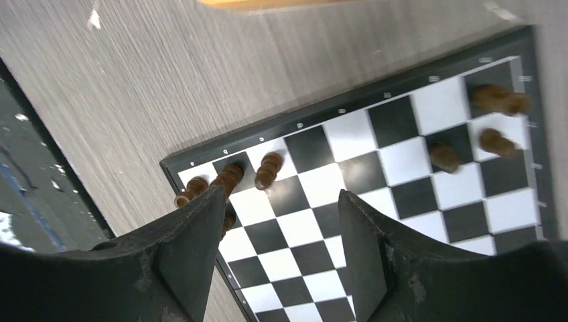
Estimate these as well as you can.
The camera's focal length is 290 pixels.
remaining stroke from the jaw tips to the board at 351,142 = 6 centimeters
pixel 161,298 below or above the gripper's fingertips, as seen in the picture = below
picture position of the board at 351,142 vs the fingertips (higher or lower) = higher
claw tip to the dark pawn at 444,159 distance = 12 centimeters
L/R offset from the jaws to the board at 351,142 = right 5 centimeters
